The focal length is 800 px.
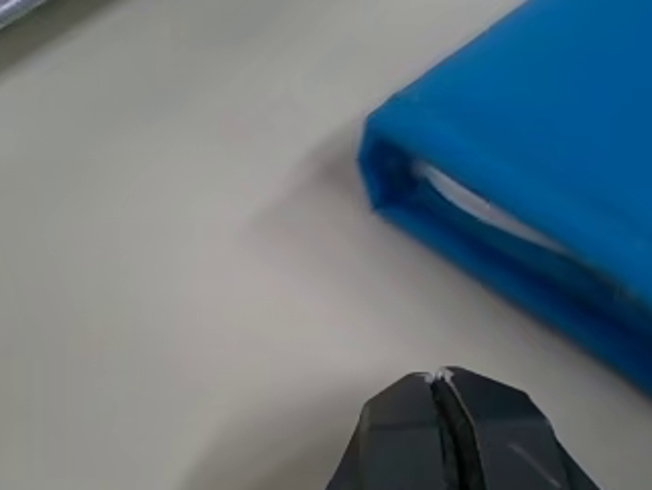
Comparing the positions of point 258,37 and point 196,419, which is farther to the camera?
point 258,37

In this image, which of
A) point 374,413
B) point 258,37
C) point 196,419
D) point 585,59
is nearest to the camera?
point 374,413

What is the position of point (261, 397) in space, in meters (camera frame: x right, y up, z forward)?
(-0.009, -0.021, 0.110)

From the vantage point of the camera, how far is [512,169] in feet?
0.372

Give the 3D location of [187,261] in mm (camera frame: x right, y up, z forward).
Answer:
(-21, -3, 127)

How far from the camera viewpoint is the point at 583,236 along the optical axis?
4.17 inches

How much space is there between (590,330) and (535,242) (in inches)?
0.60

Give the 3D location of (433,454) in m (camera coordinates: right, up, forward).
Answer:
(0.010, -0.019, 0.071)

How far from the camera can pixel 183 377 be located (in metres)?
0.113

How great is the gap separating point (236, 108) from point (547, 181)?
62 millimetres

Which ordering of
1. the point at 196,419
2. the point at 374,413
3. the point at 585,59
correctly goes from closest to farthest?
the point at 374,413
the point at 196,419
the point at 585,59

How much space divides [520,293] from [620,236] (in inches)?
0.80

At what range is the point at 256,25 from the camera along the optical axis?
0.166m

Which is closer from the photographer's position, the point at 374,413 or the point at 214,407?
the point at 374,413

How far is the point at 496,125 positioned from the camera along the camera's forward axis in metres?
0.119

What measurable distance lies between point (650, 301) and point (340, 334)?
44mm

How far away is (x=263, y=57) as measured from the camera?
0.159 meters

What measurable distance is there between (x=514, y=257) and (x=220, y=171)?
5.2 centimetres

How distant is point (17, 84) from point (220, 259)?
0.056m

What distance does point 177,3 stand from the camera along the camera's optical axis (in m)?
0.170

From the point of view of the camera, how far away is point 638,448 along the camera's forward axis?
0.108m

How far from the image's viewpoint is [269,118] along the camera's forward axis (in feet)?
0.487

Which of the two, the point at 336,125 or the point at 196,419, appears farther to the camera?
the point at 336,125
